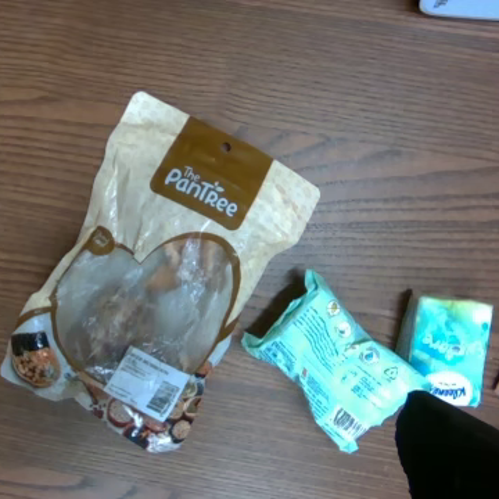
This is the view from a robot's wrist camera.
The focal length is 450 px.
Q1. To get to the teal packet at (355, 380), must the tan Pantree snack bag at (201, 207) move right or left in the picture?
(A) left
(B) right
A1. (B) right

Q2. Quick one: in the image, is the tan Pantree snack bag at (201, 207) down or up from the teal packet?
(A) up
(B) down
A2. (A) up

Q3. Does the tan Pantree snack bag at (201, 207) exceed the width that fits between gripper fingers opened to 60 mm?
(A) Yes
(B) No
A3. (A) Yes

